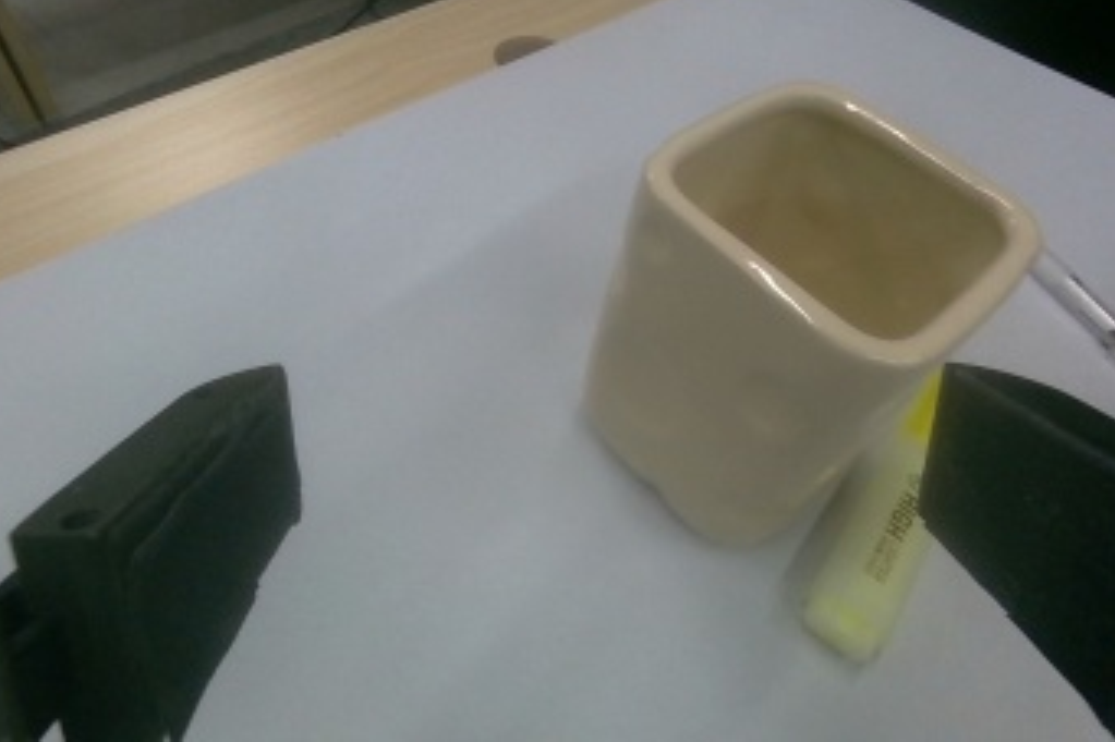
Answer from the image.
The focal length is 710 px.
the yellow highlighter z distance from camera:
212 mm
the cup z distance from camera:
228 mm
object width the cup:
78 mm
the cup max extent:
125 mm
